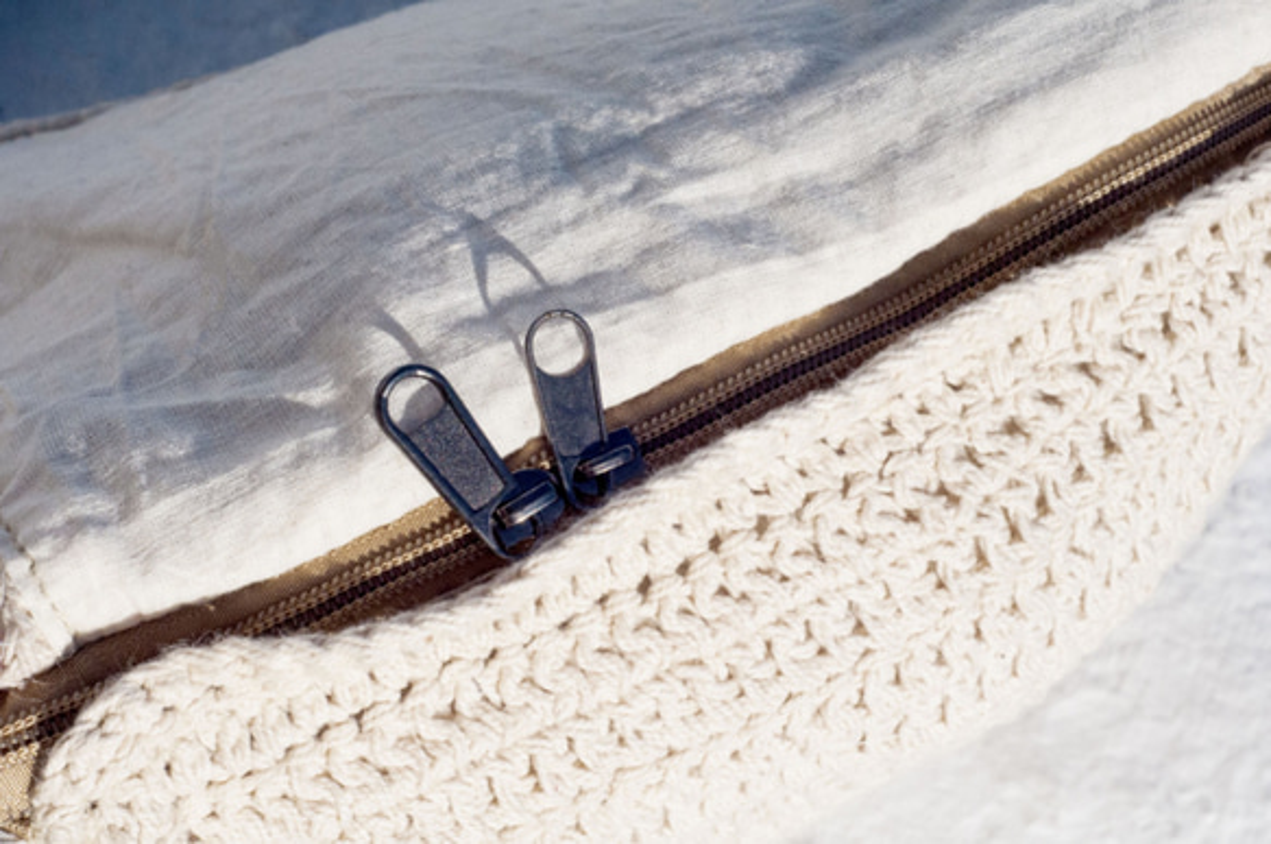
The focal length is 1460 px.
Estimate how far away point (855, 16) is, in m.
0.274
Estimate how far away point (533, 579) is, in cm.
23.4
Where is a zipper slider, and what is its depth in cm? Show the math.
Position in the image: (576, 411)
Edge pixels: (548, 312), (604, 496)
Span in the image = sqrt((604 - 548)^2 + (496 - 312)^2) = 192 px
Real span ≈ 3.1 cm
Depth = focal length * real span / span in the image = 1460 * 3.1 / 192 = 23.6 cm
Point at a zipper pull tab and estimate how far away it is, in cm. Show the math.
Position in the image: (465, 463)
Edge pixels: (386, 378), (537, 537)
Span in the image = sqrt((537 - 386)^2 + (537 - 378)^2) = 219 px
Real span ≈ 3.5 cm
Depth = focal length * real span / span in the image = 1460 * 3.5 / 219 = 23.3 cm
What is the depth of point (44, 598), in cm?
22.0
